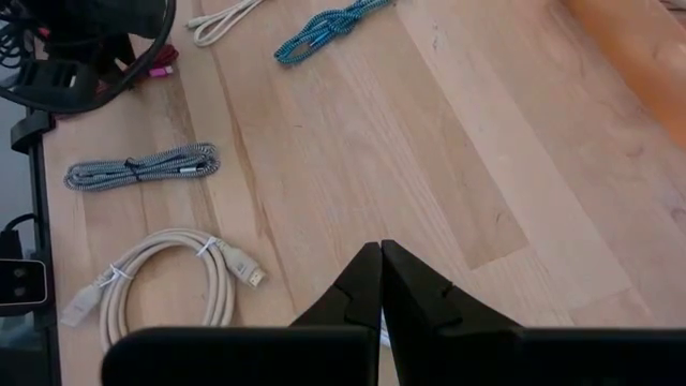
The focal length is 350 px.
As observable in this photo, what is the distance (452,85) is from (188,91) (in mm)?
272

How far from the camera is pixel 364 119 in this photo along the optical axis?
31.6 centimetres

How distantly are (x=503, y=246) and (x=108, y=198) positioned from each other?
379mm

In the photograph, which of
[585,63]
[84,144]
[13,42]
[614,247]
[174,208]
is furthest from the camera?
[13,42]

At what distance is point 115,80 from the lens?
317mm

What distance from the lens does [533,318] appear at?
246 millimetres

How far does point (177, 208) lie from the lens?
335 mm

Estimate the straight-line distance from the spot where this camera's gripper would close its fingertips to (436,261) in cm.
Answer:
17.6

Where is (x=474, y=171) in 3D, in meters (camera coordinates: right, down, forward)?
(0.106, -0.020, 0.282)

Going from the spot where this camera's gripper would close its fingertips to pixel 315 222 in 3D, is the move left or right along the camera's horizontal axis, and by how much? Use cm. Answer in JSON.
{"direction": "left", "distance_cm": 3.5}

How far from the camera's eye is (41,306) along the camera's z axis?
0.326m

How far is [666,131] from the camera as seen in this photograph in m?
0.258

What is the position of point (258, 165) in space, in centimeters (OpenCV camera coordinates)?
(-8.1, -2.9, 32.8)

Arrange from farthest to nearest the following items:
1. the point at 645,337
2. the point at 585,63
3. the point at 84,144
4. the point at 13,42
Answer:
the point at 13,42
the point at 84,144
the point at 585,63
the point at 645,337

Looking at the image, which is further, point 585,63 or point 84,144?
point 84,144

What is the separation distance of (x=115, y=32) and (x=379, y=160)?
24.5 centimetres

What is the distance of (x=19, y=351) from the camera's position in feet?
1.070

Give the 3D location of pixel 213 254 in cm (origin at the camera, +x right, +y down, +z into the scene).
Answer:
(-11.0, 4.9, 29.2)

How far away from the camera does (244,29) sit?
376 millimetres

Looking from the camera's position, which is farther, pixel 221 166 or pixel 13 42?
pixel 13 42

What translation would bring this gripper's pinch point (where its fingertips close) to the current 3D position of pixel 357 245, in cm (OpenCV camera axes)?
(0.0, 2.2, 17.8)

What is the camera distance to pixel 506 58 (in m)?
0.302

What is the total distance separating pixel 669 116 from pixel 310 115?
28.1 centimetres

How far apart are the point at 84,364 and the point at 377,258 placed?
35.9 centimetres

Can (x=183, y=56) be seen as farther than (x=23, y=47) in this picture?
No

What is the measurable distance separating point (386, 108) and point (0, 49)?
0.490 metres

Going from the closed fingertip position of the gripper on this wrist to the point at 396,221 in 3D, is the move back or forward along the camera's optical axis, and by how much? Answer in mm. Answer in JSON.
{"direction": "forward", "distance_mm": 176}
